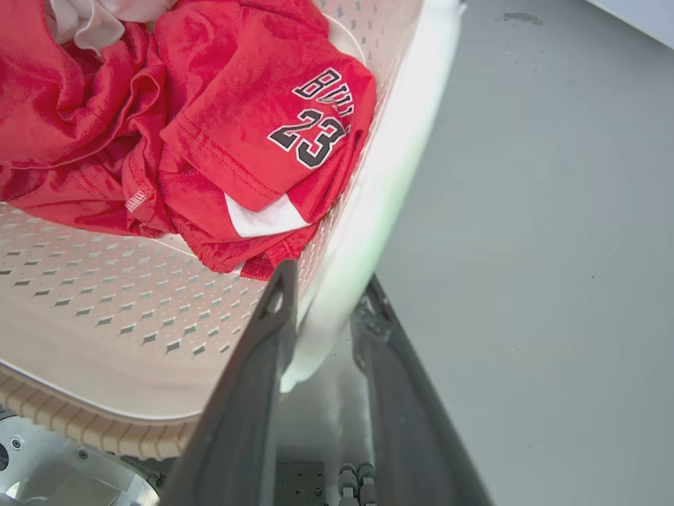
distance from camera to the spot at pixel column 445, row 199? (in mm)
Roughly 392 mm
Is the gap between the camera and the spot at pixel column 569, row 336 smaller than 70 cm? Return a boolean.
True
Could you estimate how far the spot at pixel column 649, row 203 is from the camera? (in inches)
Roughly 15.3 in
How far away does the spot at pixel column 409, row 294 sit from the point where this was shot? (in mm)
Roughly 395 mm
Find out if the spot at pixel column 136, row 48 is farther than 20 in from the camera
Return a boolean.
False
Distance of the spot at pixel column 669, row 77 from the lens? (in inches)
Roughly 14.8 in
